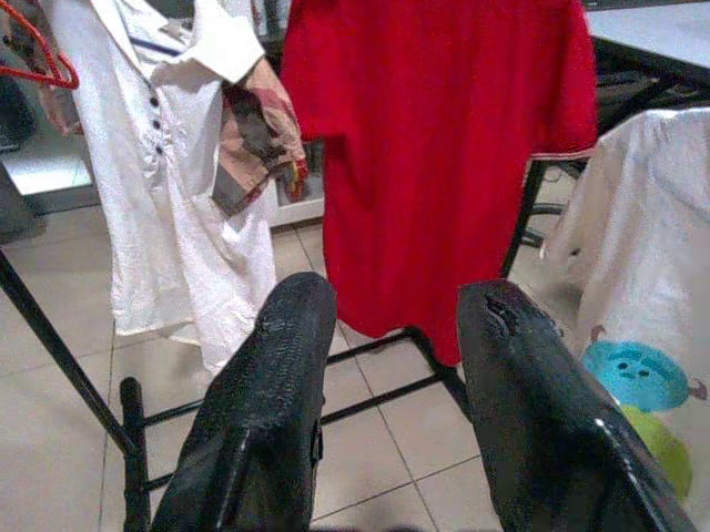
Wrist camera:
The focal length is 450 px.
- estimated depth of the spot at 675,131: 41.6 cm
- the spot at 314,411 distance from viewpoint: 6.9 cm
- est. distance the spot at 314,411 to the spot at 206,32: 48.3 cm
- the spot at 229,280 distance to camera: 64.3 cm
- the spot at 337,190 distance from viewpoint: 78.4 cm
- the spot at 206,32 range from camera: 44.8 cm
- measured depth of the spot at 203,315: 67.0 cm
